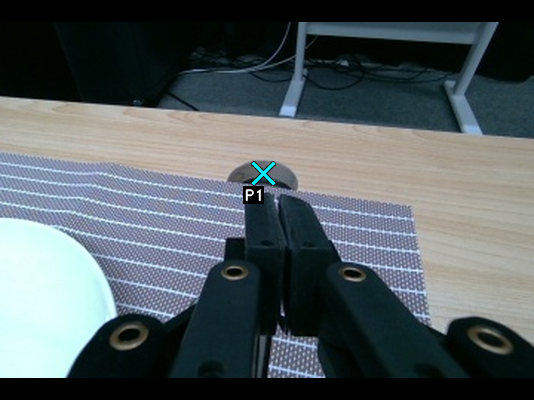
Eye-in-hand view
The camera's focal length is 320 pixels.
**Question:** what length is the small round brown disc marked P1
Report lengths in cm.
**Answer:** 4.5

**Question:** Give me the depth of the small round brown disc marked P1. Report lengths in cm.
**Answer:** 23.8

